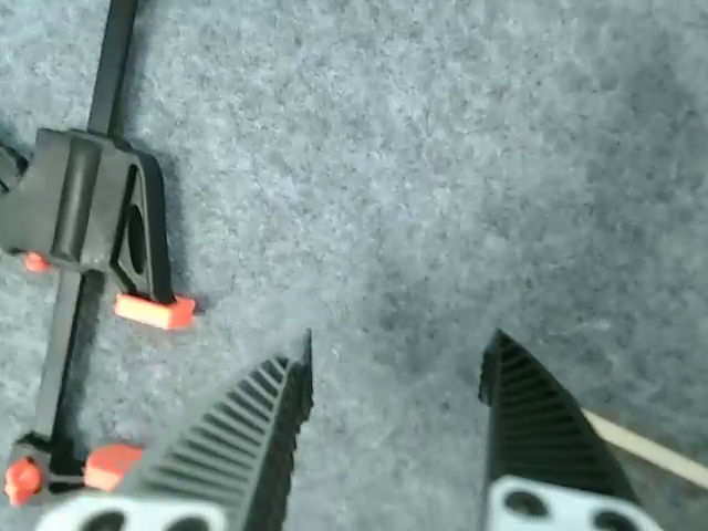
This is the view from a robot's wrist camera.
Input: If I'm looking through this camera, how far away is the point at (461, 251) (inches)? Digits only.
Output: 6
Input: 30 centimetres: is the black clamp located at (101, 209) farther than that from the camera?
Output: No.
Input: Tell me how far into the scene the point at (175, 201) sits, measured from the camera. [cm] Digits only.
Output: 15
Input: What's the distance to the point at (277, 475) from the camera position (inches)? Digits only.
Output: 4
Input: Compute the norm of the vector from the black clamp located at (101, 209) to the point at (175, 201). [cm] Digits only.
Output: 2
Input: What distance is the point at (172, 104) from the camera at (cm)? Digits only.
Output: 15
